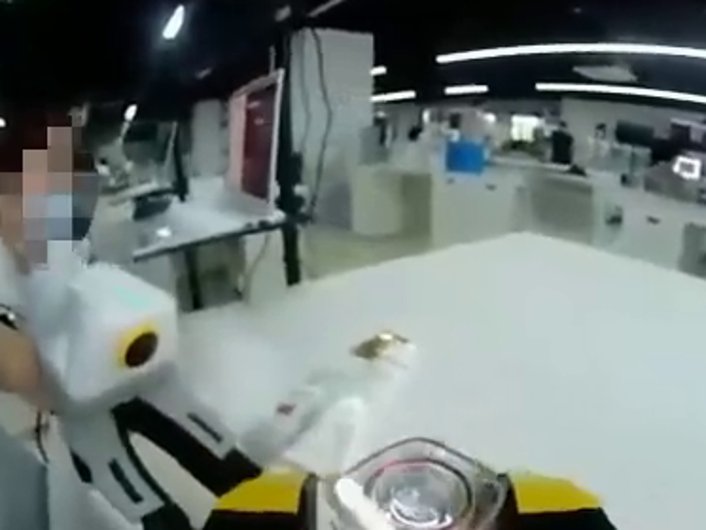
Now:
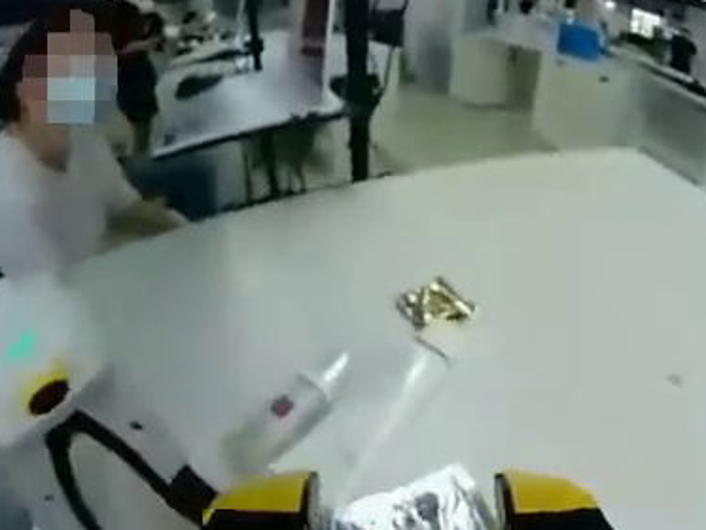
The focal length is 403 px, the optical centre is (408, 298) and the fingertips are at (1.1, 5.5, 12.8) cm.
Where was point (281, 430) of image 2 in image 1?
[288, 425]
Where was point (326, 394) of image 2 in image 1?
[316, 399]
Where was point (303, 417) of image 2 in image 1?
[303, 417]
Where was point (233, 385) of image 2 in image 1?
[229, 411]
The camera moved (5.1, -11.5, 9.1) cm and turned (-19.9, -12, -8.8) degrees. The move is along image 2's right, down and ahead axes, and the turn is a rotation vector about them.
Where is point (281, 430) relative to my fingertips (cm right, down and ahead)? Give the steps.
Match in image 1: (288, 425)
Lens distortion: small
Without the rotation = (288, 425) rotated by (19.9, 12, 8.8) degrees = (373, 267)
Parallax in y = 267 - 430 = -163 px
Pixels from centre = 267 - 298 = -31 px
Depth = (focal length · move down - pixels from centre · move ahead) / parallax = (403 · (-11.5) - (-31) · 9.1) / (-163) = (-4634.5 - (-282.1)) / (-163) = -4352.4 / (-163) = 26.7 cm
Right of the camera ≈ -9.1 cm
Down from the camera ≈ 9.4 cm
Offset = (right, down, depth) - fingertips = (-9.1, 9.4, 26.7) - (1.1, 5.5, 12.8) = (-10.2, 3.9, 13.9) cm
Between the fingers? no
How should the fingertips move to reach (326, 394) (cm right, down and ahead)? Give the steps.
Match in image 1: (316, 399)
Lens distortion: small
Without the rotation = (316, 399) rotated by (19.9, 12, 8.8) degrees = (400, 248)
Parallax in y = 248 - 394 = -146 px
Pixels from centre = 248 - 298 = -50 px
Depth = (focal length · move down - pixels from centre · move ahead) / parallax = (403 · (-11.5) - (-50) · 9.1) / (-146) = (-4634.5 - (-455)) / (-146) = -4179.5 / (-146) = 28.6 cm
Right of the camera ≈ -6.0 cm
Down from the camera ≈ 7.1 cm
Offset = (right, down, depth) - fingertips = (-6.0, 7.1, 28.6) - (1.1, 5.5, 12.8) = (-7.1, 1.6, 15.8) cm
Between the fingers? no
